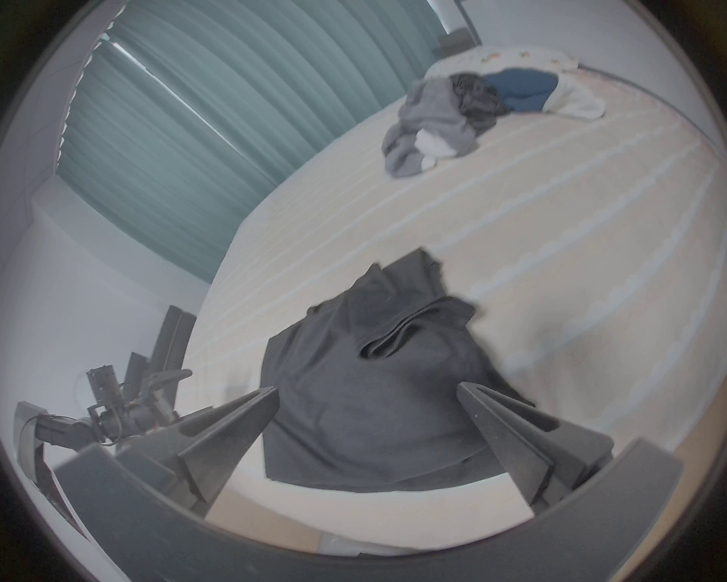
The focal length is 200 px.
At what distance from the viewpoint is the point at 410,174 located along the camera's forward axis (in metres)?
0.32

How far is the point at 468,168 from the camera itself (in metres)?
0.26

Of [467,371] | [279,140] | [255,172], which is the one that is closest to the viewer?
[467,371]

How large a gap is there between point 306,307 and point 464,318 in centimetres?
23.5

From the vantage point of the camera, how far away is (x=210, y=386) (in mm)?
405

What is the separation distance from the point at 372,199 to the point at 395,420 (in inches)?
14.17

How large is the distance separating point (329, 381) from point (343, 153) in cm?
79.7

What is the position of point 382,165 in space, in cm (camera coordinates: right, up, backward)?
(4.7, 30.1, -41.9)

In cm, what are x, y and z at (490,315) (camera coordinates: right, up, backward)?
(11.5, -2.1, -15.8)

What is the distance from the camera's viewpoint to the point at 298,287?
35.6cm

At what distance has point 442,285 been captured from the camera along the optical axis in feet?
0.65

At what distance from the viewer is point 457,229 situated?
0.723ft

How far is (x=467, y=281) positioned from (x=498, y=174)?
18.1cm

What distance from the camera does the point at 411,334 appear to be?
0.18 meters

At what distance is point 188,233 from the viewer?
1513 millimetres

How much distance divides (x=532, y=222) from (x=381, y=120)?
0.86 metres

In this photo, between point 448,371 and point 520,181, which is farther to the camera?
point 520,181

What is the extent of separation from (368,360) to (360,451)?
8.7cm

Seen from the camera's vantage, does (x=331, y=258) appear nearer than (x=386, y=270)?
No

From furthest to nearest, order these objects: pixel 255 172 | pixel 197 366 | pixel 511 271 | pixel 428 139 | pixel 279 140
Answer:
pixel 255 172, pixel 279 140, pixel 197 366, pixel 428 139, pixel 511 271

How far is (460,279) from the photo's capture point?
19.1cm

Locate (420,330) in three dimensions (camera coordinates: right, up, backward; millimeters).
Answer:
(54, -36, -178)

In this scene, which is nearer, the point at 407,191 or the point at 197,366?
the point at 407,191
